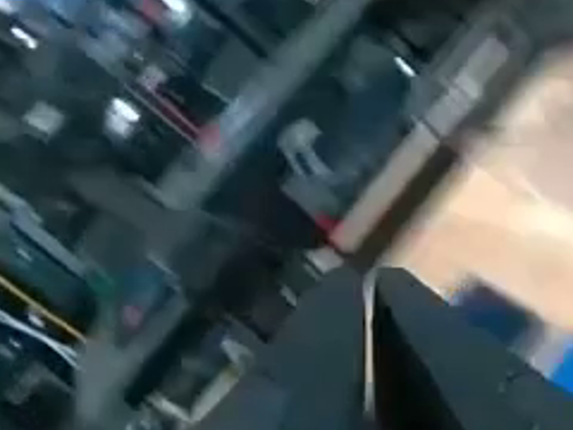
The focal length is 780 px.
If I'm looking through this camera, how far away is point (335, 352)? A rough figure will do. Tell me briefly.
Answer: Looks like 77 millimeters.
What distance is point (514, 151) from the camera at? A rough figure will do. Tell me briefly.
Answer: 666 millimeters.
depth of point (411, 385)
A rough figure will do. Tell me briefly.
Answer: Roughly 77 millimeters.
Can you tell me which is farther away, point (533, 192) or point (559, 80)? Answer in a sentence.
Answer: Point (559, 80) is more distant.
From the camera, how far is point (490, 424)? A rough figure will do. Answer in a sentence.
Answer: It's about 63 millimeters away.
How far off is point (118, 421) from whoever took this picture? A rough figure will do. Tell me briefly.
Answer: Estimated at 1105 millimeters.
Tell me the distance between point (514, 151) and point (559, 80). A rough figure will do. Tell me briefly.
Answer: About 85 millimeters apart.
